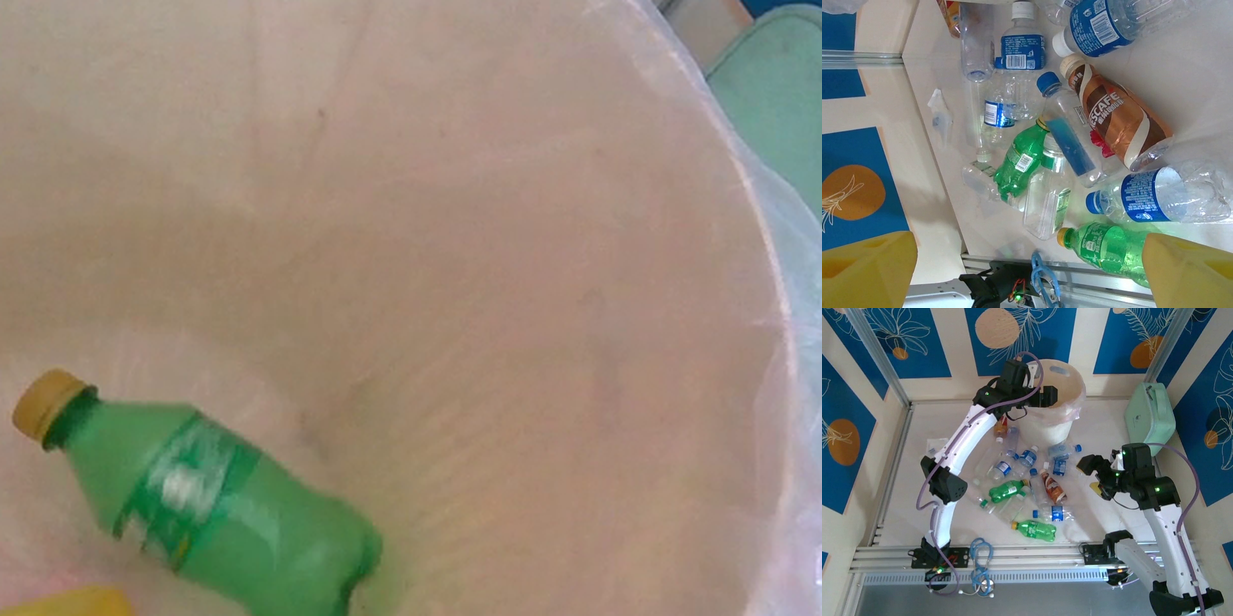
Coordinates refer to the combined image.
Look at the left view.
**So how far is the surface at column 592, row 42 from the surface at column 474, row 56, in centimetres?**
4.1 centimetres.

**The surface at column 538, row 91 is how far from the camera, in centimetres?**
24.7 centimetres.

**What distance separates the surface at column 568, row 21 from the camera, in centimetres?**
23.3 centimetres.

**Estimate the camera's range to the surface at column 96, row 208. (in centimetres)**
34.0 centimetres.

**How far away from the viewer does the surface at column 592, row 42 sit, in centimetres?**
23.1 centimetres.

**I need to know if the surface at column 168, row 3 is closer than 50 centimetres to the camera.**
Yes.

